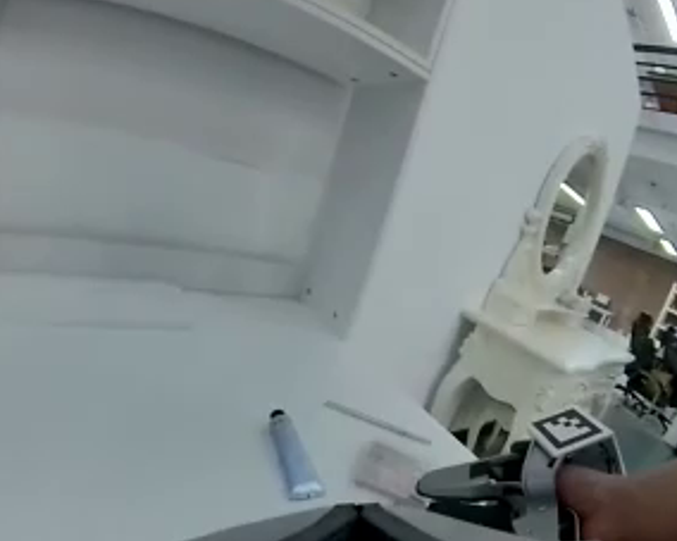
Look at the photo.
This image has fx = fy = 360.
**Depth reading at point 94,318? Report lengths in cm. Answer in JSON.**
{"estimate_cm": 50}

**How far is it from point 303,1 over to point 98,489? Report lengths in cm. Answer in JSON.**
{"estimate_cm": 62}

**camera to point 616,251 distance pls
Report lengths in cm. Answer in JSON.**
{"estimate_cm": 437}

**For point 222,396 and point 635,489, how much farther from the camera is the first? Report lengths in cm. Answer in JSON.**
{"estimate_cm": 22}

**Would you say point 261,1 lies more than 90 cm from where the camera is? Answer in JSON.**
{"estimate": false}

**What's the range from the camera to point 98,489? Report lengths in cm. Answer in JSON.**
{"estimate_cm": 24}

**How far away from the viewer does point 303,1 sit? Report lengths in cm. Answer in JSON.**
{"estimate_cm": 46}

